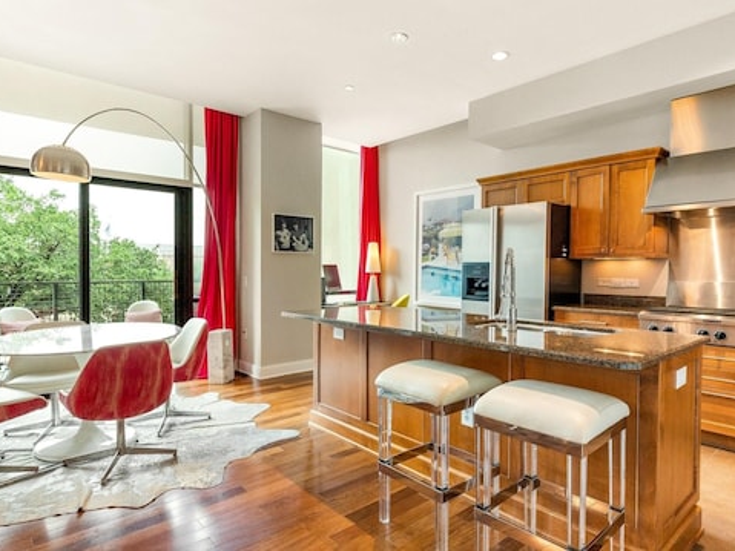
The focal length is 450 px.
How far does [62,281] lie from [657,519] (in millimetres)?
5204

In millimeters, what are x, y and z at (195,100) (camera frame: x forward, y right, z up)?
(4900, -1834, 1874)

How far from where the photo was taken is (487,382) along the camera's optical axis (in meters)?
2.21

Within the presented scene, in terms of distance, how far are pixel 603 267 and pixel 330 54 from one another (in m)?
3.23

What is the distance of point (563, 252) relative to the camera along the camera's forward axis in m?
4.31

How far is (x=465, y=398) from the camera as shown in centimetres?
210

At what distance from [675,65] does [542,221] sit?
1.53m

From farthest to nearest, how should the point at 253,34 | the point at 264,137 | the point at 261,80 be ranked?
the point at 264,137, the point at 261,80, the point at 253,34

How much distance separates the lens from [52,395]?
3.60 metres

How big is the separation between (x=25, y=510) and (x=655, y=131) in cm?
526

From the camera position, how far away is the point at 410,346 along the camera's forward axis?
2.85 metres

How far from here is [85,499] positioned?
2480 millimetres

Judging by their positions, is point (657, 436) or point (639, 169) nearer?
point (657, 436)

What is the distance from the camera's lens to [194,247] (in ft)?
17.9

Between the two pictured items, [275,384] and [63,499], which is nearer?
[63,499]

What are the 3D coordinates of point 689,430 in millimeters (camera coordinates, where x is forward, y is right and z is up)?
(2056, 1504, -723)

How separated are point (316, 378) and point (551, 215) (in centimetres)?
258

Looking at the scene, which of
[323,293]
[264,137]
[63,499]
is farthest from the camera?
[323,293]

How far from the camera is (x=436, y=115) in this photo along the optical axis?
5315mm

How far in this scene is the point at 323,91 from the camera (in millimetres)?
4607

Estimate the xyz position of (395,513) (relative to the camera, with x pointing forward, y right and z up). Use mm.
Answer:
(2342, 146, -1236)

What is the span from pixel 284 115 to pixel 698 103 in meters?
4.06

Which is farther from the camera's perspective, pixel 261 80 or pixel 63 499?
pixel 261 80
